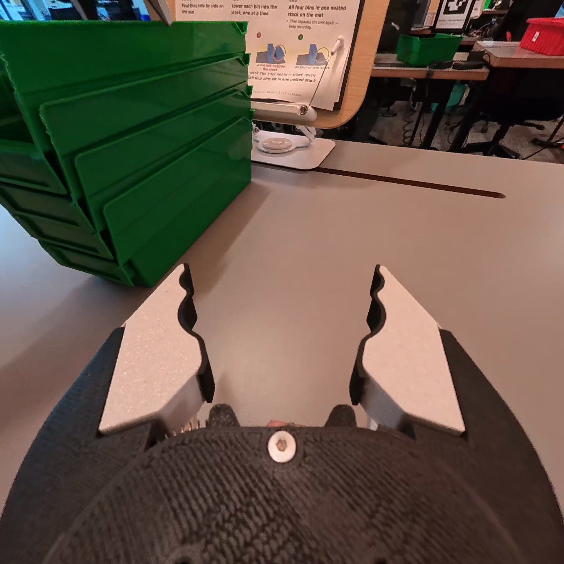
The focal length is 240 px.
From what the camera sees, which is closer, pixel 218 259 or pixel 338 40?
pixel 218 259

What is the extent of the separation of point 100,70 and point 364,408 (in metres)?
0.24

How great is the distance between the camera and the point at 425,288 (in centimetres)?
25.0

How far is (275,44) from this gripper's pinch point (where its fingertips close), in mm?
375

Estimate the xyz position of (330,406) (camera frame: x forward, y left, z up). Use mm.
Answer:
(176, -36, -93)

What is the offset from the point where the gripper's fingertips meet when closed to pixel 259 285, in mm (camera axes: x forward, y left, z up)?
(104, 24, -18)

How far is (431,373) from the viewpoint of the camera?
0.227 ft

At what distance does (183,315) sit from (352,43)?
415mm

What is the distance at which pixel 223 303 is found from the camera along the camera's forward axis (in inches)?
9.50

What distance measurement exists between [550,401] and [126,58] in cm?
39.4

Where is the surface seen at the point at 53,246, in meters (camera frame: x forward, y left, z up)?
(0.221, 0.214, 0.034)

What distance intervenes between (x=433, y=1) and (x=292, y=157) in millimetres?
3632

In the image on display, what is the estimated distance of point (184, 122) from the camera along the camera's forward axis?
23.0 cm

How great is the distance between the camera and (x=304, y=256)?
0.29 metres

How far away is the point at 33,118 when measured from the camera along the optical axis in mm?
128

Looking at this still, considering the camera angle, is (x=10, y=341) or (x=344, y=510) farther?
(x=10, y=341)

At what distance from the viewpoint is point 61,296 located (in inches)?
9.83

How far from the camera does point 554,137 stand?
245.4 cm

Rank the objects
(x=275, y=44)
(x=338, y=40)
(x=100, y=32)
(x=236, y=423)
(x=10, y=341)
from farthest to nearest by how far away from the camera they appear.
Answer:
(x=275, y=44) → (x=338, y=40) → (x=10, y=341) → (x=100, y=32) → (x=236, y=423)

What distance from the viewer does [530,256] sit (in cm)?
28.0

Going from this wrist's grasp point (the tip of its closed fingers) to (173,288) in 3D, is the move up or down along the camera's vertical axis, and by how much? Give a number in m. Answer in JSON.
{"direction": "down", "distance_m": 0.017}

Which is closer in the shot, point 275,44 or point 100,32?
point 100,32

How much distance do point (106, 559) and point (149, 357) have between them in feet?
0.14

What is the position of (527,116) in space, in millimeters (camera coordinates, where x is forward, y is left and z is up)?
(1545, -1602, 1079)

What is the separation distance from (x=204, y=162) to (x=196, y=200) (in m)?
0.04

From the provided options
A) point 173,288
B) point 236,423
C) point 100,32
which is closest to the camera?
point 236,423

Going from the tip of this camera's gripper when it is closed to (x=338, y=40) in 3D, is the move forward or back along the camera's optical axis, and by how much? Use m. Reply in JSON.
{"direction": "forward", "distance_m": 0.155}
